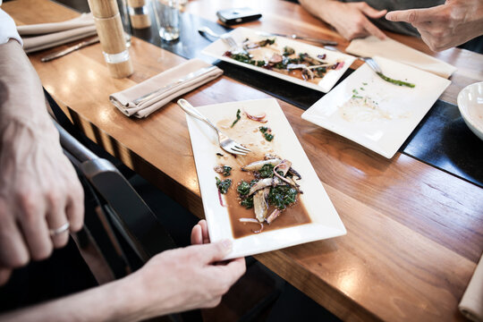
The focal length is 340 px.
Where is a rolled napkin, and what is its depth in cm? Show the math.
Pixel: (164, 88)
Endpoints: (117, 107), (216, 66)
Span in pixels = √((216 - 117)² + (107 - 66)²) = 107 px
Real span ≈ 24.7 cm
Depth = focal length × real span / span in pixels = 340 × 24.7 / 107 = 78.5 cm
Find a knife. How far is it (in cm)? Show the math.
Pixel: (308, 38)
Endpoints: (270, 33), (336, 44)
Span in pixels = √((336 - 270)² + (44 - 33)²) = 67 px
Real span ≈ 19.9 cm
Depth = focal length × real span / span in pixels = 340 × 19.9 / 67 = 101.0 cm
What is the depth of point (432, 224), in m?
0.558
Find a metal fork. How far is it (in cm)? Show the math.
Pixel: (222, 137)
Endpoints: (179, 99), (244, 155)
Span in pixels = √((244 - 179)² + (155 - 99)²) = 86 px
Real span ≈ 16.4 cm
Depth = focal length × real span / span in pixels = 340 × 16.4 / 86 = 64.8 cm
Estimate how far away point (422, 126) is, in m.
0.742
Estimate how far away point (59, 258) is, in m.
0.601
